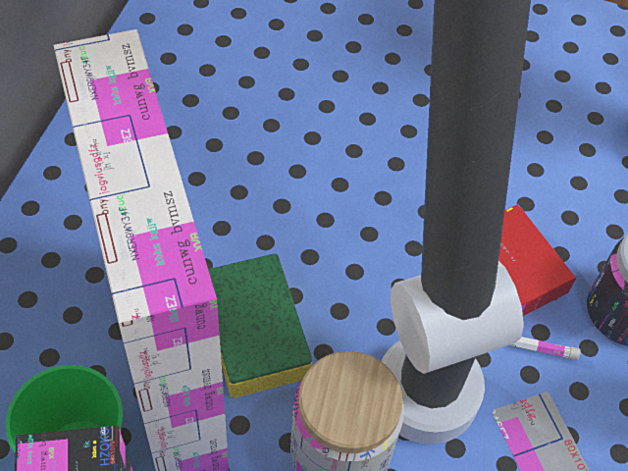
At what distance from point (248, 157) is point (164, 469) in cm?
34.3

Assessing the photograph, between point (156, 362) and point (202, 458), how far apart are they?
0.18 metres

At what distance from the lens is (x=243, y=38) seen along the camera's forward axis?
1.06m

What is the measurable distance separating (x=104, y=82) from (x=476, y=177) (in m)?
0.24

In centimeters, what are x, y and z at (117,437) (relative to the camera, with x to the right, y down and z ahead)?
(-11.7, 12.0, 59.7)

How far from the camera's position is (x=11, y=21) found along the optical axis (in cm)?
91.5

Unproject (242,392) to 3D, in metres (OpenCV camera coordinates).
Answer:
(-0.059, 0.131, 0.833)

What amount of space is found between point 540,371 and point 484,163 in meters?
0.33

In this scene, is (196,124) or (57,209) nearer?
(57,209)

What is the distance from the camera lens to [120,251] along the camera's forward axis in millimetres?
563

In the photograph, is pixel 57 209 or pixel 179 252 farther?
pixel 57 209

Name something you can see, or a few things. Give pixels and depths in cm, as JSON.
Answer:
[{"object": "pencil", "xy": [549, 347], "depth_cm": 86.8}, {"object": "jar", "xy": [346, 415], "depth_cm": 71.3}]

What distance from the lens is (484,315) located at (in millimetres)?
692

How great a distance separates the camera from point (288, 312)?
844 mm

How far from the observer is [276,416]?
2.732 ft

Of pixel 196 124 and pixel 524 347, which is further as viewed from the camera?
pixel 196 124

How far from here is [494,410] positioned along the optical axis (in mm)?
844

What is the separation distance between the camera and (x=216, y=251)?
0.92 metres
